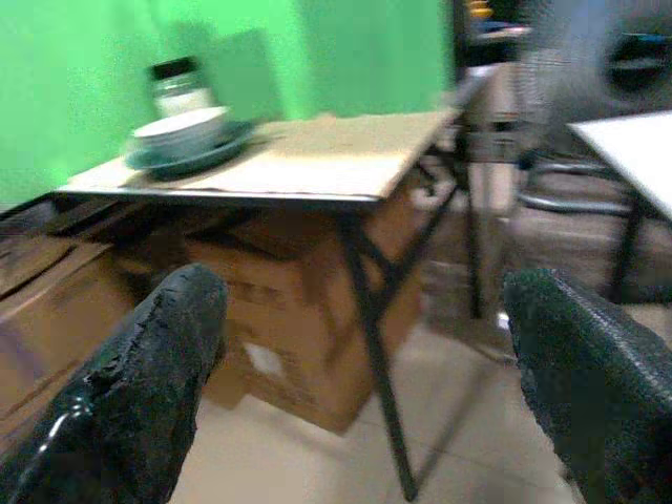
Q: Depth ordering question: the spot at pixel (x=244, y=382) in front of the spot at pixel (x=197, y=99) relative to the camera?
[1] No [2] Yes
A: 1
Q: distance from camera to the spot at pixel (x=335, y=171)?
[1] 0.510 m [2] 1.118 m
A: 1
Q: From the spot at pixel (x=197, y=99), how far is the spot at pixel (x=12, y=416)?
[1] 1.453 m [2] 0.687 m
A: 2
Q: From the spot at pixel (x=336, y=420), how far is the spot at pixel (x=295, y=419)?
[1] 0.153 m [2] 0.297 m [3] 0.575 m [4] 1.113 m
A: 1
